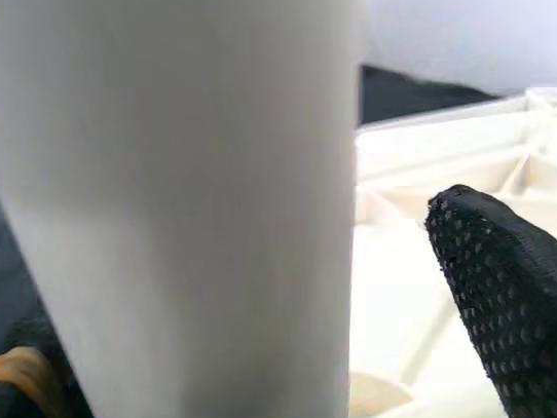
- The point at <536, 252> is how far from the camera, in cm?
- 6.8 centimetres
- camera to the point at <142, 319> distance pls
(Unit: cm)
- 6.1 centimetres
- Tell me if the point at <239, 223> is nearer to the camera than 3.6 centimetres.
- no
- Range to the point at <230, 110>, in cm?
- 5.2 centimetres
- depth of the point at <537, 259>
(Unit: cm)
- 6.7 centimetres
